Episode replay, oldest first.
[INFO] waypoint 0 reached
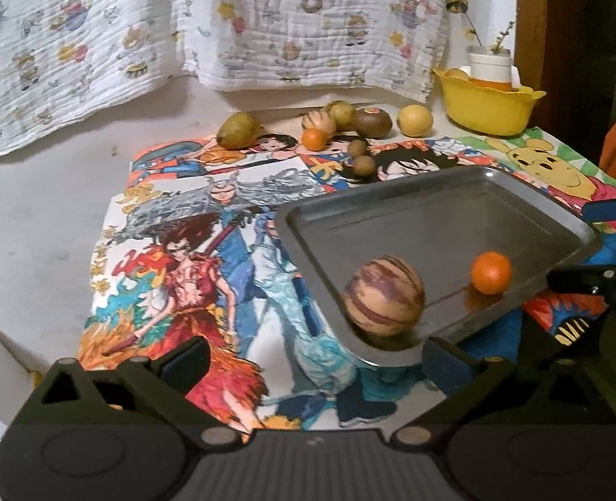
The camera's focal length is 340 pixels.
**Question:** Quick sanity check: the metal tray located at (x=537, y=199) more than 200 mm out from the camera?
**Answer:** yes

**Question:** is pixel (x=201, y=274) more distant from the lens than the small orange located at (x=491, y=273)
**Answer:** yes

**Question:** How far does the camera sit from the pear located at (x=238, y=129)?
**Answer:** I'd estimate 465 mm.

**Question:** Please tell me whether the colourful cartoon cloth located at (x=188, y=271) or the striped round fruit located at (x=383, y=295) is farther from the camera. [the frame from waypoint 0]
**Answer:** The colourful cartoon cloth, I'd say.

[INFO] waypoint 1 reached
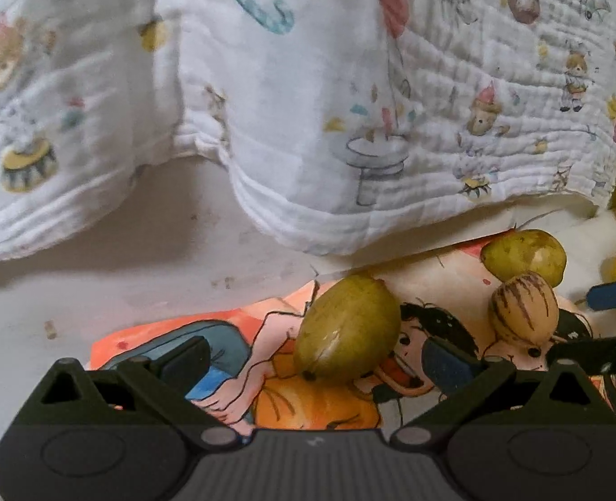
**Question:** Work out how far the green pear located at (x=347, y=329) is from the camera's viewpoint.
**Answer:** The green pear located at (x=347, y=329) sits about 169 mm away.

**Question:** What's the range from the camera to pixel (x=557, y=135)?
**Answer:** I'd estimate 198 mm.

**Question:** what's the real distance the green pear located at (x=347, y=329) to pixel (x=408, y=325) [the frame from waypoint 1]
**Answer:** I get 75 mm.

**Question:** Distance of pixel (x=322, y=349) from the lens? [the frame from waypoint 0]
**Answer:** 206 mm or so.

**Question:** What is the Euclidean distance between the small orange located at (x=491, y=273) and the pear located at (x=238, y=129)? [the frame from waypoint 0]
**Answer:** Estimated: 397 mm.

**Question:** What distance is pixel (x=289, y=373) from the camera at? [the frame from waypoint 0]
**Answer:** Pixel (x=289, y=373) sits about 194 mm away.

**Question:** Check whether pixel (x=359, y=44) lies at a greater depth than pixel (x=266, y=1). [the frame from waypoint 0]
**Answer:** yes

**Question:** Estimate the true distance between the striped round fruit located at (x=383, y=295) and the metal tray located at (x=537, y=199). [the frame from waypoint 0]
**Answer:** approx 279 mm

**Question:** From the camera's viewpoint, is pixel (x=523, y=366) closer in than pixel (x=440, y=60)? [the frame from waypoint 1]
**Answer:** no

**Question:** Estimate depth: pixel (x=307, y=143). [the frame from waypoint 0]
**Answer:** 462 mm, roughly.

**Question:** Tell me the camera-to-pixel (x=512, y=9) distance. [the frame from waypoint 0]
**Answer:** Close to 466 mm.

